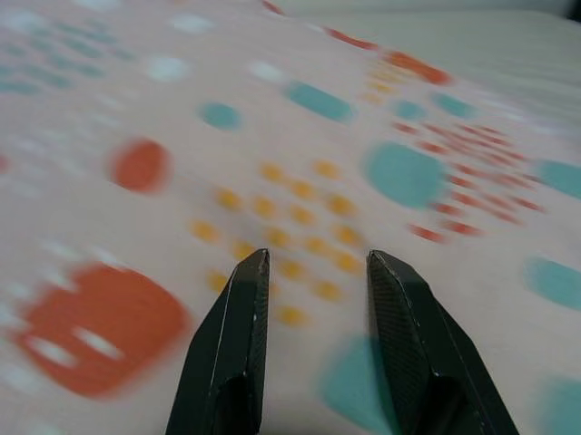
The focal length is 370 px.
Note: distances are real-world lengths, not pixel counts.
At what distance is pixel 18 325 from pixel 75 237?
27 millimetres

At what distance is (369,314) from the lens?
10.4cm

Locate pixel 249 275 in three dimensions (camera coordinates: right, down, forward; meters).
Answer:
(-0.010, 0.014, 0.087)

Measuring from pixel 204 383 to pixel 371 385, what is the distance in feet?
0.15

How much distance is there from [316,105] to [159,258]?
0.300ft

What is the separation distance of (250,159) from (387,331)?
0.251 feet

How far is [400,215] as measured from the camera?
0.13 meters

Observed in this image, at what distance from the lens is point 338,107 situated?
158mm

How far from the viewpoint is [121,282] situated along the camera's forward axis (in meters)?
0.10

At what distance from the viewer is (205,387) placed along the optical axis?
0.213 ft

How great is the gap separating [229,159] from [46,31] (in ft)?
0.41

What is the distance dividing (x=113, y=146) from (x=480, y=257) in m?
0.13

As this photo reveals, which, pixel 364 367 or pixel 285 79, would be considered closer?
pixel 364 367

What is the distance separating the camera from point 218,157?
13.4 cm

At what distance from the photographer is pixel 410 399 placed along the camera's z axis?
2.94 inches

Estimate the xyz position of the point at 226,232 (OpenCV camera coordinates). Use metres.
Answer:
(-0.020, 0.006, 0.117)

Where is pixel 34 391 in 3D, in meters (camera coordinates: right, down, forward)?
(-0.060, 0.042, 0.086)

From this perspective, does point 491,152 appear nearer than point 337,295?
No

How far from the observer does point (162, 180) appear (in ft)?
0.41

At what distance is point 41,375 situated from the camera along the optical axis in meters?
0.09
